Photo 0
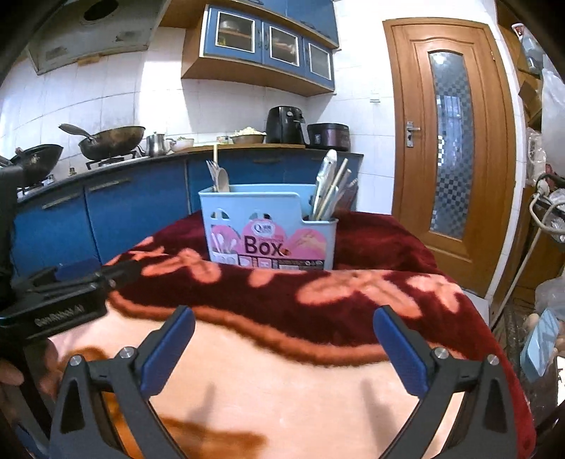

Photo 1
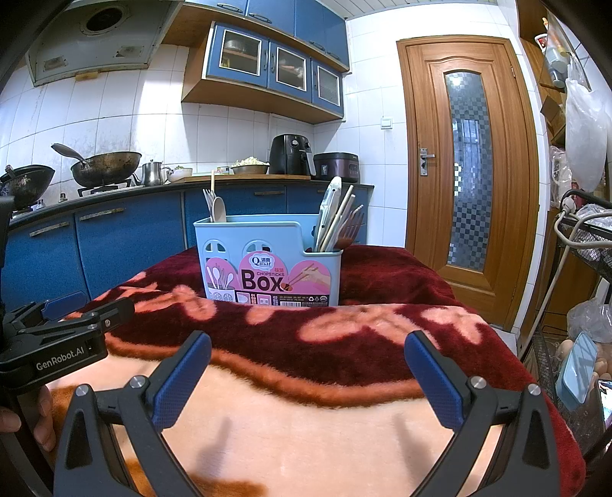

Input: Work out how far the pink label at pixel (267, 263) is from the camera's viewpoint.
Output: roughly 275 mm
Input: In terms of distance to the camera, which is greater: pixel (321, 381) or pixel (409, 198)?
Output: pixel (409, 198)
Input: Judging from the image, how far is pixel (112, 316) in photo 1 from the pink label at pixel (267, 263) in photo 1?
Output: roughly 184 mm
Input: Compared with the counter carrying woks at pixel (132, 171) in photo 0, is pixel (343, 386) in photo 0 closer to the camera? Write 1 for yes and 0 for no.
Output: 1
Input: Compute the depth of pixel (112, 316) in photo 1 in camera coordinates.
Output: roughly 120 mm
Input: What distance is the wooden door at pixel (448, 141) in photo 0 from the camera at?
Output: roughly 942 mm
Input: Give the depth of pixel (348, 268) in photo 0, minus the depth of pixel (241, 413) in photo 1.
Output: 189 mm
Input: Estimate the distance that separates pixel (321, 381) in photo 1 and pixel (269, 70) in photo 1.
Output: roughly 1425 mm
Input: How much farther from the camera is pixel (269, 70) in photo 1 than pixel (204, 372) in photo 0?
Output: 810 mm
